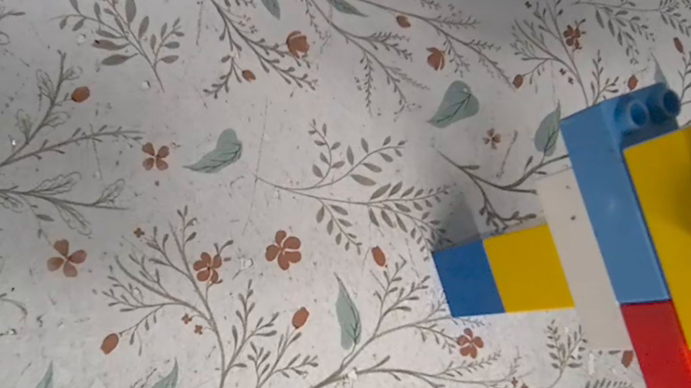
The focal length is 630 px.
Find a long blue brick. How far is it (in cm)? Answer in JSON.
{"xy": [467, 278], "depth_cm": 28.8}
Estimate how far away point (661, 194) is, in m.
0.193
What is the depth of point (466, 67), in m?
0.332
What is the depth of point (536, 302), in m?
0.254
